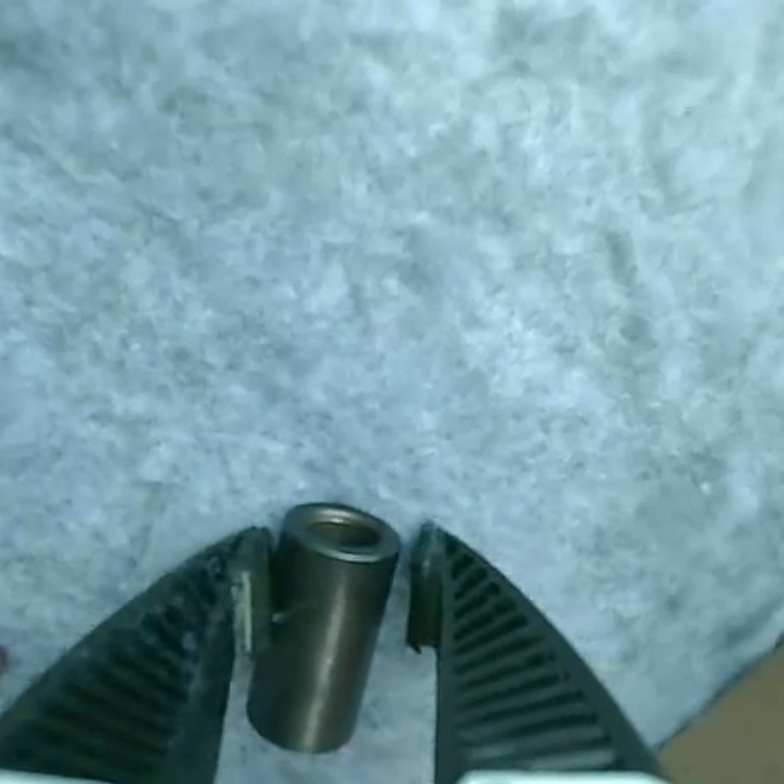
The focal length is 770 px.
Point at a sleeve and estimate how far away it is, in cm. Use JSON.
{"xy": [316, 655], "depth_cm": 11.0}
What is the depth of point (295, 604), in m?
0.109
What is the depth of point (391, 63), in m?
0.101
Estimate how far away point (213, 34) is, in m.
0.100
